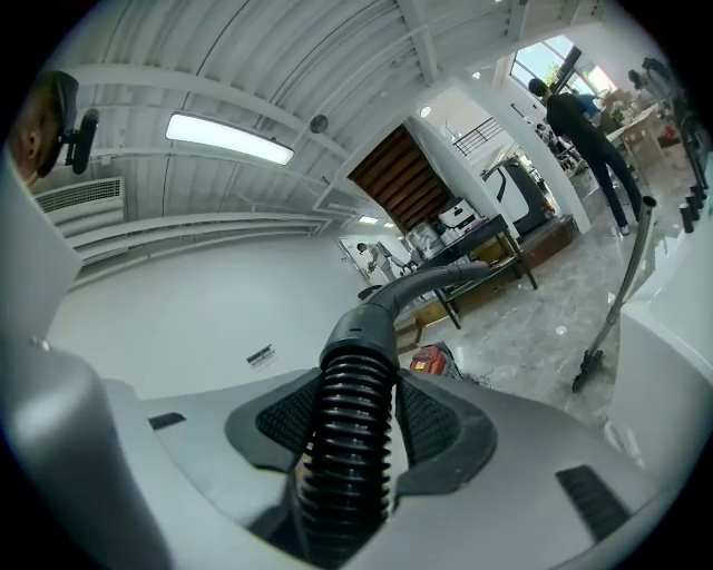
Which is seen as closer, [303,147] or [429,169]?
[303,147]

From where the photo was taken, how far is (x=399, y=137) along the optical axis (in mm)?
2155

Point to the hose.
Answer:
[348, 445]

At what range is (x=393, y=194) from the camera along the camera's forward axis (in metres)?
3.152

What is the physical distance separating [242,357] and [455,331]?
2.312 m

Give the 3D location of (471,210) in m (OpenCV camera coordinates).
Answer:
(1.879, -1.275, 2.369)

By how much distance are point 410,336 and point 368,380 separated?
7.505 ft

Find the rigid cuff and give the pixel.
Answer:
(362, 328)

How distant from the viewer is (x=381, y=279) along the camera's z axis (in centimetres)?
428.9

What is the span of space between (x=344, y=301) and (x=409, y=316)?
1164mm

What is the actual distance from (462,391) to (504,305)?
2039 millimetres

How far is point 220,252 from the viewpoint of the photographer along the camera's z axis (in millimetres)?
1798

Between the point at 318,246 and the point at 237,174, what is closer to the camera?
the point at 237,174

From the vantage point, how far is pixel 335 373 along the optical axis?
0.095 metres

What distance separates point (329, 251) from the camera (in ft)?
11.564

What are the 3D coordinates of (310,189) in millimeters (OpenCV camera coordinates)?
(-756, -1505, 2336)

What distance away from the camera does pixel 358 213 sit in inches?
156.64

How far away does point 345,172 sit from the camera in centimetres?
232.0

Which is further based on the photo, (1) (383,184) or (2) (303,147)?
(1) (383,184)
